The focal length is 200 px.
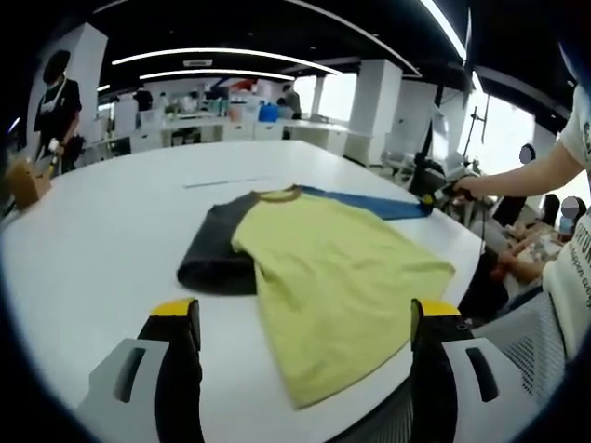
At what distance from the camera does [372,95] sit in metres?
3.214

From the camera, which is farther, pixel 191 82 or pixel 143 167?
pixel 191 82

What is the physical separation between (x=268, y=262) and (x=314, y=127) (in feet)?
8.977

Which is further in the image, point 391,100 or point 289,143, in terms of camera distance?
point 391,100

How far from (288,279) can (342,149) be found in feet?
10.637

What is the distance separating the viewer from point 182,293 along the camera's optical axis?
0.737 feet

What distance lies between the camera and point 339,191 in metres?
0.562

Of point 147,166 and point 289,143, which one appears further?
point 289,143

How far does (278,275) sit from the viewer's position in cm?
26.1

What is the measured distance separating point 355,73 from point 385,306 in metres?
5.476

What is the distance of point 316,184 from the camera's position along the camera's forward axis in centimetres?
58.6

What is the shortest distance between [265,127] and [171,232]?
2.308 m

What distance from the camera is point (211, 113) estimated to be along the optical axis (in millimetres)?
4592

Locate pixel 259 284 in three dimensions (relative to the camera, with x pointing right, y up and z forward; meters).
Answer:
(-0.048, -0.082, 0.248)

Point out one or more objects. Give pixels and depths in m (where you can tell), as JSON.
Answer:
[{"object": "dark grey sleeve", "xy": [218, 250], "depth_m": 0.277}, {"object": "shirt", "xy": [333, 277], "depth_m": 0.278}, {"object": "white table", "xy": [100, 232]}]

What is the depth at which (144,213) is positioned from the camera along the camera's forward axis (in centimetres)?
35.1

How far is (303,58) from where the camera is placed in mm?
3912

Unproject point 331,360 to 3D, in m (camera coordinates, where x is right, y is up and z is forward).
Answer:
(0.037, -0.151, 0.173)
